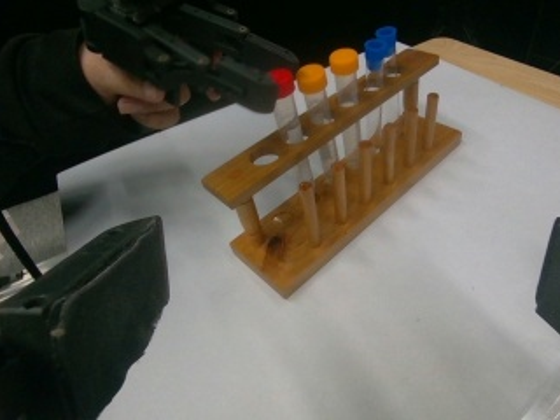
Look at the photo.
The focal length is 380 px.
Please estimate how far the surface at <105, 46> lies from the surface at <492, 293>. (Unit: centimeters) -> 29.5 cm
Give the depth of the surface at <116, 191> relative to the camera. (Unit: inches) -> 16.6 in
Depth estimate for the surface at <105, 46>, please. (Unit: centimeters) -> 23.6 cm
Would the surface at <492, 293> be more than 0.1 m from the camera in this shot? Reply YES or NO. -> YES
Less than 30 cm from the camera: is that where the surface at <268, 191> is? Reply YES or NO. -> NO
